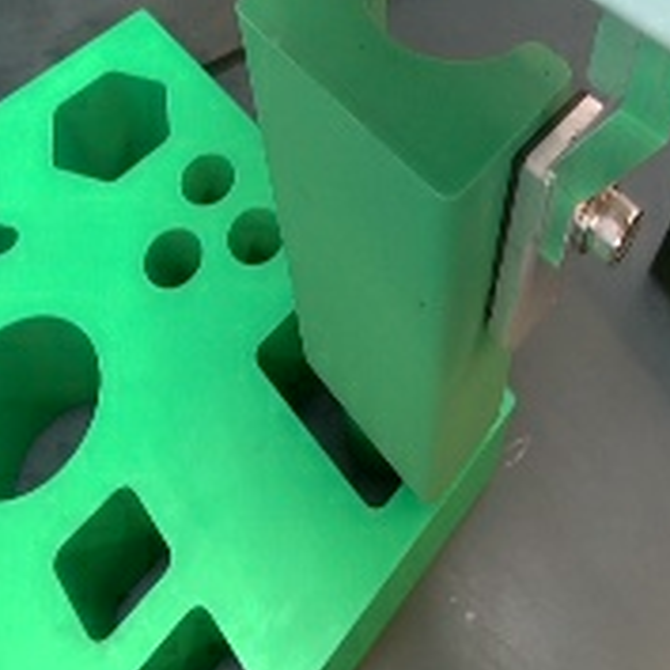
1. What depth does the camera see the board at 134,406 at? Roughly is fine. Tell me briefly.
Roughly 20 centimeters from the viewpoint.
2. Which sits closer to the camera, the spot at 73,384 or the arch at 391,229, in this frame? Tell me briefly.
I'd say the arch at 391,229.
3. What is the distance between the camera and the spot at 270,588? Roughly is fine. Tell me briefly.
Depth: 18 centimeters.
4. What is the Euclidean distance between the spot at 607,47 and the arch at 391,229? Roughly is fine. Tell me briefly.
Around 5 centimeters.
